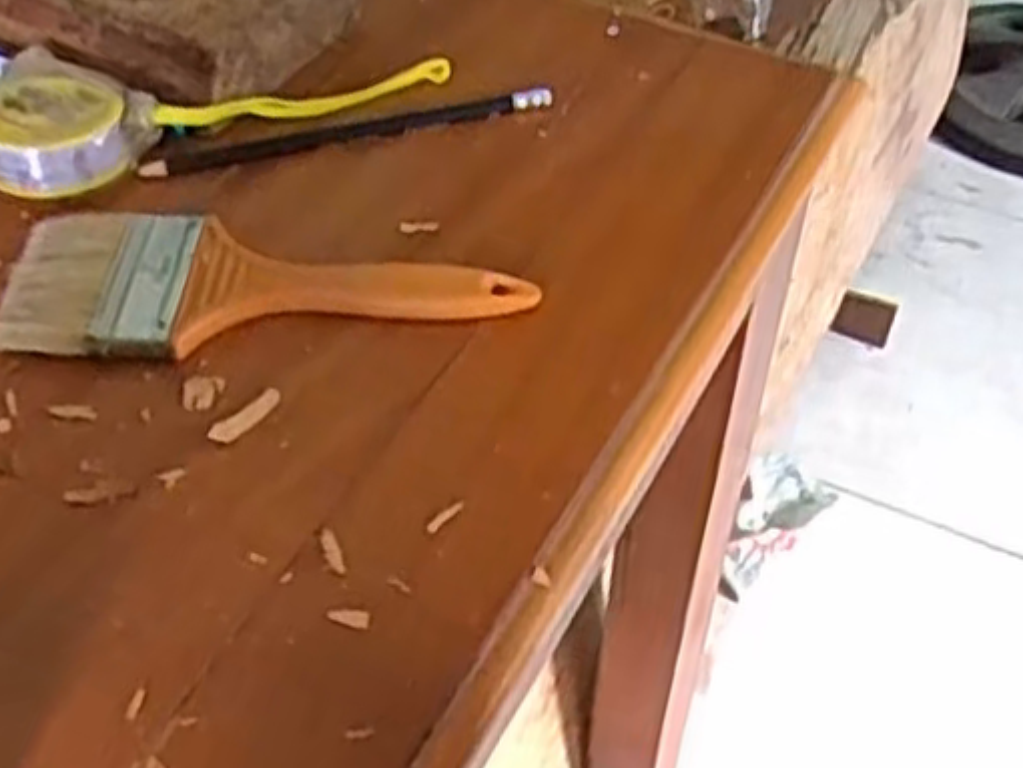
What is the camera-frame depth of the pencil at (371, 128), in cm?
54.6
